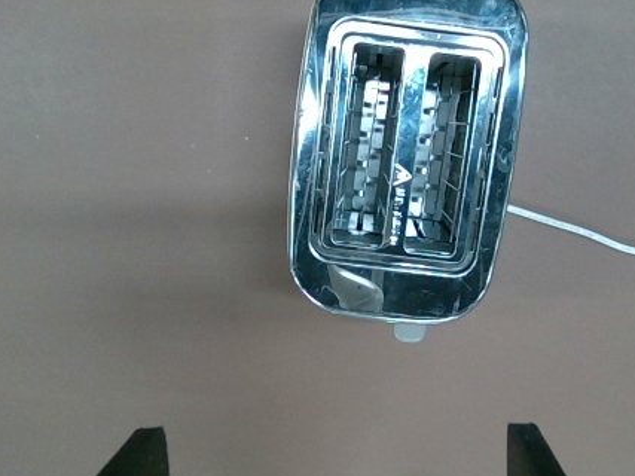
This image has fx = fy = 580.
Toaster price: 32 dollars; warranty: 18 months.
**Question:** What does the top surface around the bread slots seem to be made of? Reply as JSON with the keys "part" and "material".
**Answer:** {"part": "top surface around the bread slots", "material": "shiny metal"}

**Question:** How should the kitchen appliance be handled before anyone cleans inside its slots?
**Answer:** Unplug it and let it cool down completely before cleaning the slots.

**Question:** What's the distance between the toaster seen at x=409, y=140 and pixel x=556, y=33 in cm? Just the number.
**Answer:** 25.1

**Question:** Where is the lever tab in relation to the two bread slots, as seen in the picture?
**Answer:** The lever tab is below the two bread slots, sticking out from the bottom end of the toaster.

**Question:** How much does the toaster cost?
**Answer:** The toaster costs 32 dollars.

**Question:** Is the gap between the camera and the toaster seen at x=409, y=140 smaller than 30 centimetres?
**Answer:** no

